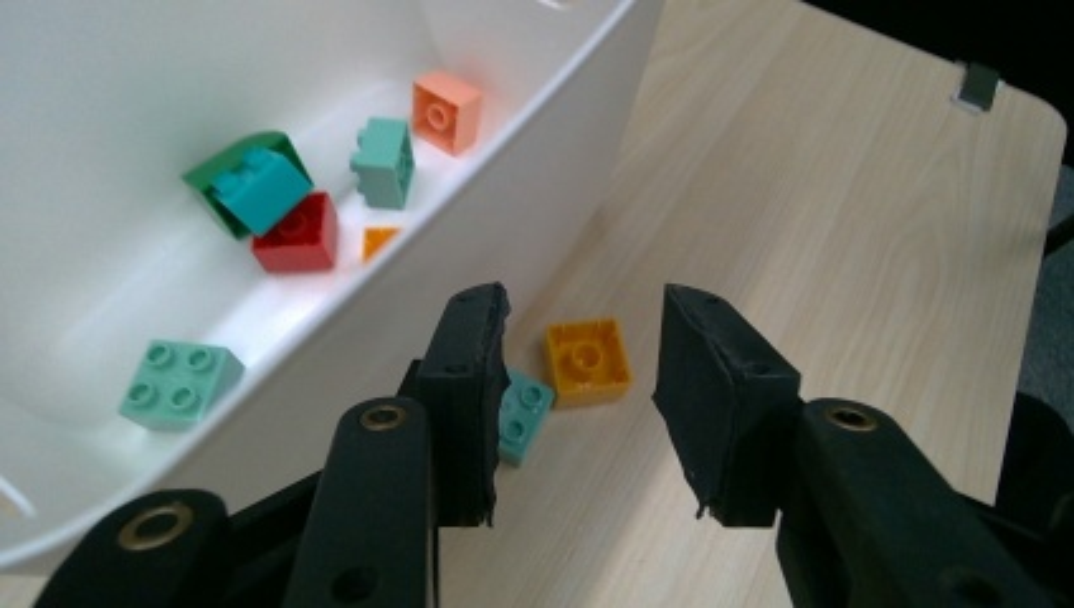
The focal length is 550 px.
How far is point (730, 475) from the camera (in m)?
0.076
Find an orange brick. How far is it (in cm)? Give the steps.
Position in the image: (588, 358)
Edge pixels: (580, 320), (592, 403)
Apparent span = √((592 − 580)² + (403 − 320)²) = 84 px
True span ≈ 3.6 cm
Distance = focal length × true span ÷ apparent span = 550 × 3.6 ÷ 84 = 23.6 cm
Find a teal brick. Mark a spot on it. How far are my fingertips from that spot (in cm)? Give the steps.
Where the fingertips would meet: at (583, 340), depth ≈ 11.4 cm
Teal brick: at (523, 411), depth ≈ 22.3 cm
Ahead = object depth − fingertip depth = 22.3 − 11.4 = 10.9 cm
Right of the fingertips ≈ -1.5 cm
Down from the fingertips ≈ 3.6 cm
Straight-line distance = √(ahead² + right² + down²) = √(10.9² + (-1.5)² + 3.6²) = 11.6 cm
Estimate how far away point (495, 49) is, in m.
0.280
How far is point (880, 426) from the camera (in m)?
0.067
